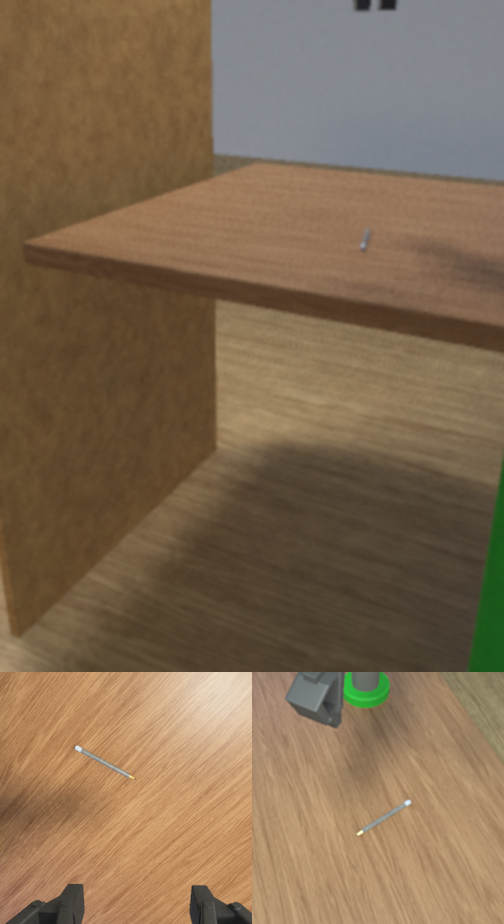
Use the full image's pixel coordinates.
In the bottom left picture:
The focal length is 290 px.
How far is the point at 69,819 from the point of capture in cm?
47.6

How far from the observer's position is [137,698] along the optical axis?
0.404 metres

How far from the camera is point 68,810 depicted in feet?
1.543

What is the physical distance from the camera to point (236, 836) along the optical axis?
0.470 meters

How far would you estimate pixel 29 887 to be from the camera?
52.8cm

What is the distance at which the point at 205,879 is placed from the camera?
503 mm

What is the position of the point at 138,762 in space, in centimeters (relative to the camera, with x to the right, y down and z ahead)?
(1.9, -5.3, 43.6)

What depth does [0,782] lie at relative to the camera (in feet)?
1.509

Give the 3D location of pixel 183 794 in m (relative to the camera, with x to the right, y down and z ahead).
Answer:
(0.089, -0.006, 0.449)

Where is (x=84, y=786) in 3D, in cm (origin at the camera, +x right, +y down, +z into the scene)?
(-6.4, -1.7, 45.4)

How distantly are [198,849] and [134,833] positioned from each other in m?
0.112

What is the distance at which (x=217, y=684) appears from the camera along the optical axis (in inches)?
15.41

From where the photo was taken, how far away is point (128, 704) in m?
0.408

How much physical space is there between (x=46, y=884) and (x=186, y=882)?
0.820 ft
